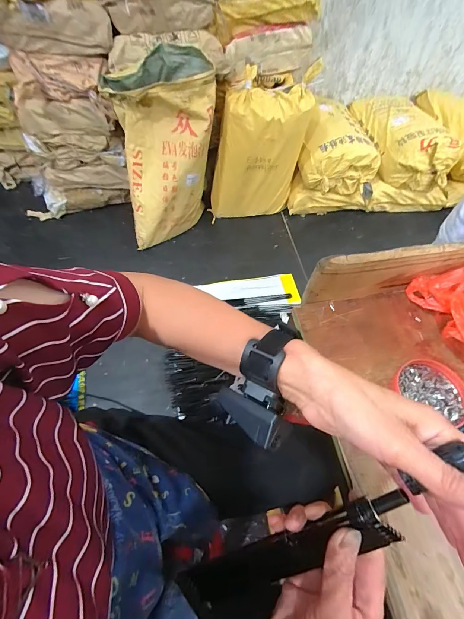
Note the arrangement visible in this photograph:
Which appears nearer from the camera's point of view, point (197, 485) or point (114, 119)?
point (197, 485)

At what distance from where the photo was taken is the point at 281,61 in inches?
50.78

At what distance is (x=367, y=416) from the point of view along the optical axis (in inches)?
7.87

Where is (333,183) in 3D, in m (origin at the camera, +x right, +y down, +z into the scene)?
(0.524, -0.651, 1.527)

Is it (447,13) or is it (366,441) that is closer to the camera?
(366,441)

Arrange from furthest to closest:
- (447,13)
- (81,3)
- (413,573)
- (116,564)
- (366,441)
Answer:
1. (447,13)
2. (81,3)
3. (116,564)
4. (413,573)
5. (366,441)

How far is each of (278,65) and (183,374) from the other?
53.92 inches

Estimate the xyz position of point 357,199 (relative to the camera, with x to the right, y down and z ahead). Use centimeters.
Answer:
(67.5, -58.9, 158.7)

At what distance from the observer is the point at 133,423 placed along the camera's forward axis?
1.520ft

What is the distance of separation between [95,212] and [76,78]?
61.8cm

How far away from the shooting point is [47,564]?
0.214 meters

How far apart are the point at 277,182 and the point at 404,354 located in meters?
1.300

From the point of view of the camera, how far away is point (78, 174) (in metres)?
1.573

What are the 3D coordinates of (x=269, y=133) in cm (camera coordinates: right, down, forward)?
(16.5, -76.9, 129.3)

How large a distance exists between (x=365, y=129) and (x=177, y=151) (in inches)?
41.69

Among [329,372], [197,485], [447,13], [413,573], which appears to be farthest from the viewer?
[447,13]

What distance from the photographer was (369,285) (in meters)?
0.416

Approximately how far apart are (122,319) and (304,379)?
0.577 ft

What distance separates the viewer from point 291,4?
1.103 metres

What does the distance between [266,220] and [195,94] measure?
2.307ft

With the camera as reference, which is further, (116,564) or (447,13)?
(447,13)

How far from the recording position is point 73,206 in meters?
1.639

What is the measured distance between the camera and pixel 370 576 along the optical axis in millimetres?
214
